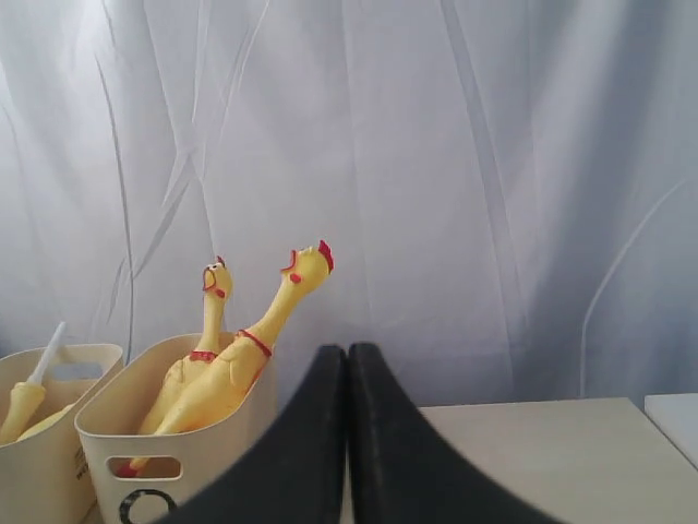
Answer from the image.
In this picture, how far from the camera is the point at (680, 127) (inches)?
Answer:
About 30 in.
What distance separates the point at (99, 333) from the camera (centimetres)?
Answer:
About 96 cm.
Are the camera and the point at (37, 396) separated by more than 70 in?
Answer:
Nope.
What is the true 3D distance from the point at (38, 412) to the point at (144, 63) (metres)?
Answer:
About 0.53 m.
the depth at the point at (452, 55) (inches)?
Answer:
About 31 in.
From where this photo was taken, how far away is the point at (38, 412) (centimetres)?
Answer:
About 76 cm.
